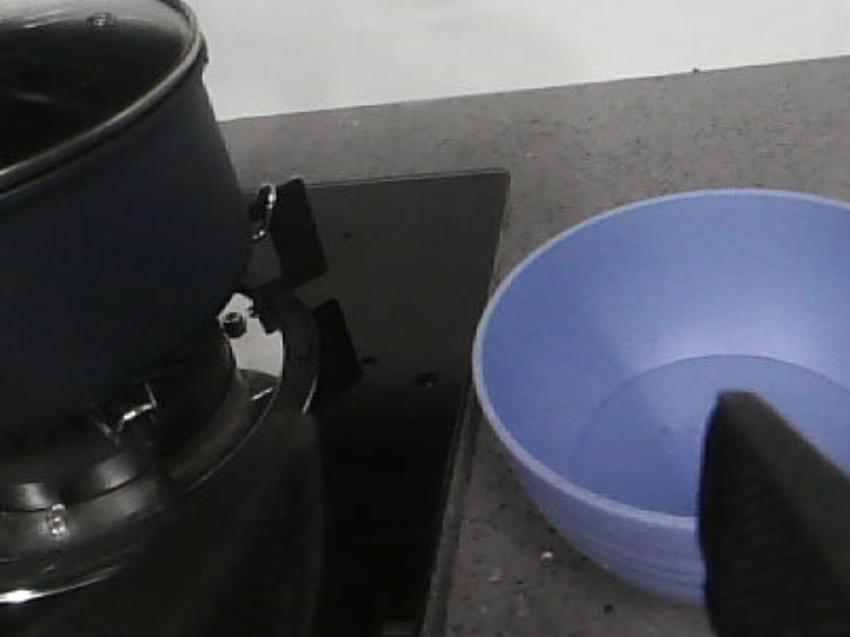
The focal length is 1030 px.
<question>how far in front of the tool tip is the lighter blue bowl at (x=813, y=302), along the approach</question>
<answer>22.6 centimetres</answer>
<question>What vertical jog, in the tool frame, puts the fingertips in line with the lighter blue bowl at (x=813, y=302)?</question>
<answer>Down by 9.2 centimetres</answer>
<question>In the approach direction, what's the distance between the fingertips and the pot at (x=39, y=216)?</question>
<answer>17.8 centimetres</answer>
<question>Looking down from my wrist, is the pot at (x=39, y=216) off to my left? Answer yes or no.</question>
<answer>Yes</answer>
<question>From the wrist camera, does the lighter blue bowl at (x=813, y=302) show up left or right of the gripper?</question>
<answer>Right</answer>
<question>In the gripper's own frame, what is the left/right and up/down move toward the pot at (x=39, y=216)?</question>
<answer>Left by 13.3 centimetres, then down by 3.9 centimetres</answer>
